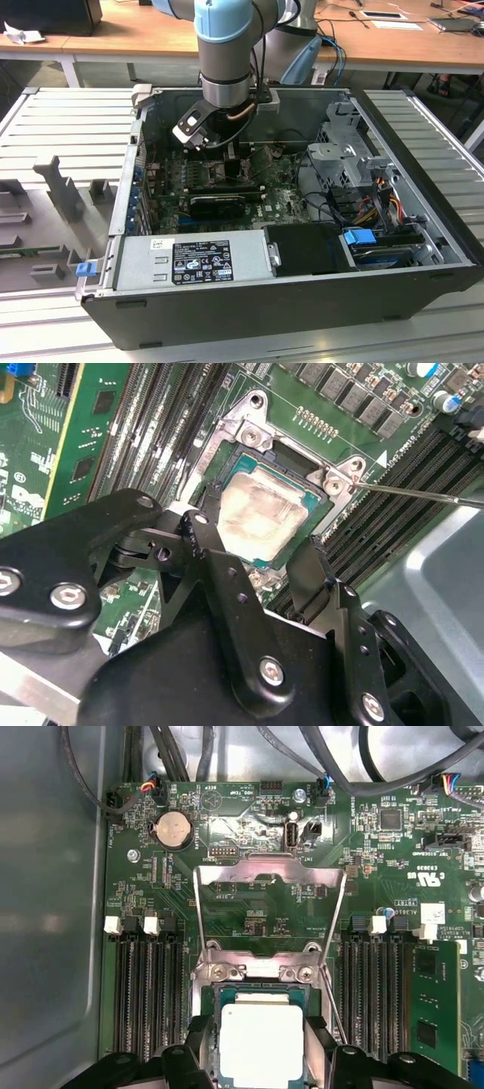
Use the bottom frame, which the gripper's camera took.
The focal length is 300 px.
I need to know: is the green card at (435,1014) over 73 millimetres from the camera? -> yep
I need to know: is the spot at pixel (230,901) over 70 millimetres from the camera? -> yep
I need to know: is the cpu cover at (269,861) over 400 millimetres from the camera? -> nope
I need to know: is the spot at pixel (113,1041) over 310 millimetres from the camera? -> nope
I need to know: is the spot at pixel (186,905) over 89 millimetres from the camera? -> yep
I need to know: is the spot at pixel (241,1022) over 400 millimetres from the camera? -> nope
